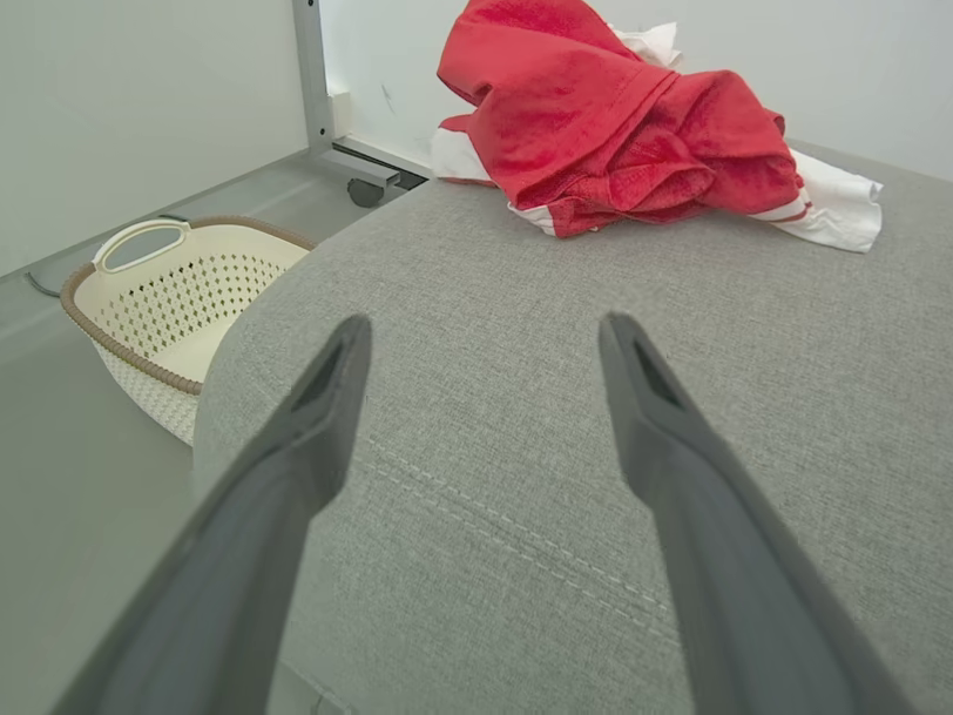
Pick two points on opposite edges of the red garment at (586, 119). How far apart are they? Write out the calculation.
Actual size ≈ 20.4 cm
Endpoints: (448, 38), (746, 214)
Apparent size = √((746 − 448)² + (214 − 38)²) = 346 px
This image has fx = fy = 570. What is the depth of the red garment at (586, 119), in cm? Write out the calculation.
Distance from the camera = focal length × actual size ÷ apparent size = 570 × 20.4 ÷ 346 = 33.6 cm
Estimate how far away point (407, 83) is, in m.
1.001
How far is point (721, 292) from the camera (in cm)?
29.1
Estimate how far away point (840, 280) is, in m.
0.299
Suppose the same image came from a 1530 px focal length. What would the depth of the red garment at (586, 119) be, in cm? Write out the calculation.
Distance from the camera = focal length × actual size ÷ apparent size = 1530 × 20.4 ÷ 346 = 90.2 cm
